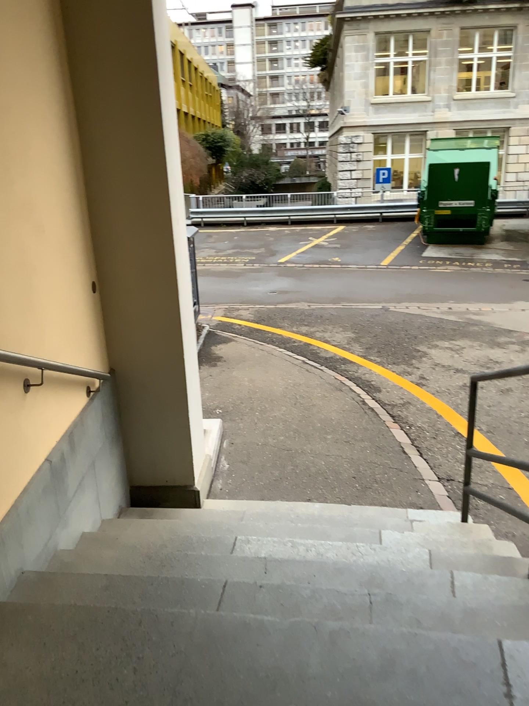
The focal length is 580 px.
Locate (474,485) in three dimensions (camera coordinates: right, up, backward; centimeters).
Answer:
(149, -99, -414)

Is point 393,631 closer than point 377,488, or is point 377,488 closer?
point 393,631

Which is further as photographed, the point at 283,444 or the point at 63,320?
the point at 283,444

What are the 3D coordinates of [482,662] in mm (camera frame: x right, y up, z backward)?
(602, -870, -1607)

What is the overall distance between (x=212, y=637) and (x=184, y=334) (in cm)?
207

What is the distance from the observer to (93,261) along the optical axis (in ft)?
11.0

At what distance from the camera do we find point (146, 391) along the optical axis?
3605 millimetres

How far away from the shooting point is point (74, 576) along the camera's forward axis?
2199 mm

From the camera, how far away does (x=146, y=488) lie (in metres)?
3.84

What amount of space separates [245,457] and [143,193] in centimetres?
223

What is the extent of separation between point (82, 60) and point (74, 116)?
28cm

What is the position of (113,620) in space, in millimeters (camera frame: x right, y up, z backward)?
(-456, -834, -1773)

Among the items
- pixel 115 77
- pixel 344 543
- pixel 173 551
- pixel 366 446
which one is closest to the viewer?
pixel 173 551

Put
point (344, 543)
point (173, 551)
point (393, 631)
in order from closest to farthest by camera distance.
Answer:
1. point (393, 631)
2. point (173, 551)
3. point (344, 543)

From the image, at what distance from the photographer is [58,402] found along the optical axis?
2666mm

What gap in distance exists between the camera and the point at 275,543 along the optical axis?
276cm

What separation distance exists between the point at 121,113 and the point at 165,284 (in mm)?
946

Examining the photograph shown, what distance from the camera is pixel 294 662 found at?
1.58 meters

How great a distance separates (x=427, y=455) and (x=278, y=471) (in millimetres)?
1177

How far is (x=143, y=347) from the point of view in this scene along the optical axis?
139 inches

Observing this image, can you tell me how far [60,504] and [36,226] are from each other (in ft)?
4.04

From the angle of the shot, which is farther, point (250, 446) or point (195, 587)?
point (250, 446)

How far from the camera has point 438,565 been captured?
254 centimetres
